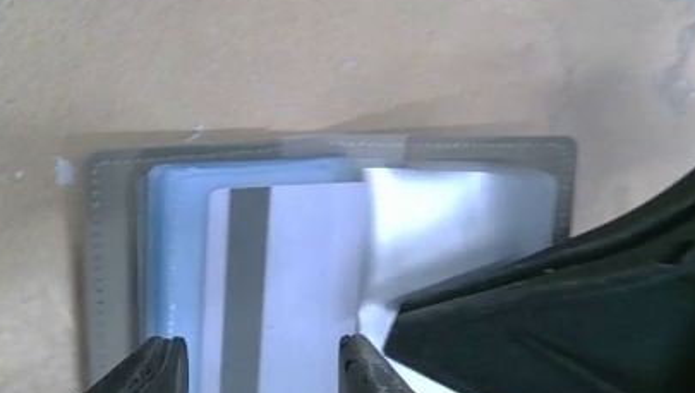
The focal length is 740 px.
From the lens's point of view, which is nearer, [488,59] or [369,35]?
[369,35]

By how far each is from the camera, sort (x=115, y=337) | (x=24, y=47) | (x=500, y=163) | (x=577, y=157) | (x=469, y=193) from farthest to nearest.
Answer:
(x=577, y=157)
(x=500, y=163)
(x=469, y=193)
(x=115, y=337)
(x=24, y=47)

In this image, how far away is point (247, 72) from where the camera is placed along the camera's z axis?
0.205 metres

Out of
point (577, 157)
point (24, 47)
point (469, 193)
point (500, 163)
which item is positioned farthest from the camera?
point (577, 157)

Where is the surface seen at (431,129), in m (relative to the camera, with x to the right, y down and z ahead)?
(0.028, -0.022, 0.251)

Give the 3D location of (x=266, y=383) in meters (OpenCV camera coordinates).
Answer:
(-0.023, 0.053, 0.204)

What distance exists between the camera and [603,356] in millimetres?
188

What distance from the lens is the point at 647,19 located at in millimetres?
316

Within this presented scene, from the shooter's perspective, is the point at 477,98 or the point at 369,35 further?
the point at 477,98

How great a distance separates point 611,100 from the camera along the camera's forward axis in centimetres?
31.1

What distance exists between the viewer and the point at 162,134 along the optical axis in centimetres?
19.2

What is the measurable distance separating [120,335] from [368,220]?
0.255 feet

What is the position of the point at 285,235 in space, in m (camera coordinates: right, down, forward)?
(-0.017, 0.011, 0.199)

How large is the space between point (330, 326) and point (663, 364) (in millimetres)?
89

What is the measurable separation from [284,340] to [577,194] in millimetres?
157

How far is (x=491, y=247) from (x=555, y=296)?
7.0 centimetres

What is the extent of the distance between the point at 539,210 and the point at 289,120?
0.105 m

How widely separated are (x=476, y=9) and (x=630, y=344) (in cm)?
12.5

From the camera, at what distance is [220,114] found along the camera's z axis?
0.202 metres

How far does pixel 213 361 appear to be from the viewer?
192 millimetres

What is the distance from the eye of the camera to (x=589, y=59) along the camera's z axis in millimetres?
298

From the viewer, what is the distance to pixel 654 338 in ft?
0.597
